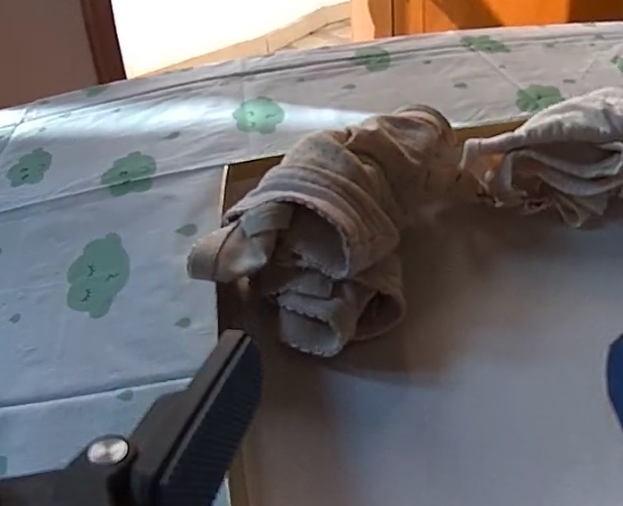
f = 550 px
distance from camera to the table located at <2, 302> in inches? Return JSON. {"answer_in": 11.9}
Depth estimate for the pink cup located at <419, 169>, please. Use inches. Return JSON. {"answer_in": null}
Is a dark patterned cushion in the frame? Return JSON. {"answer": false}
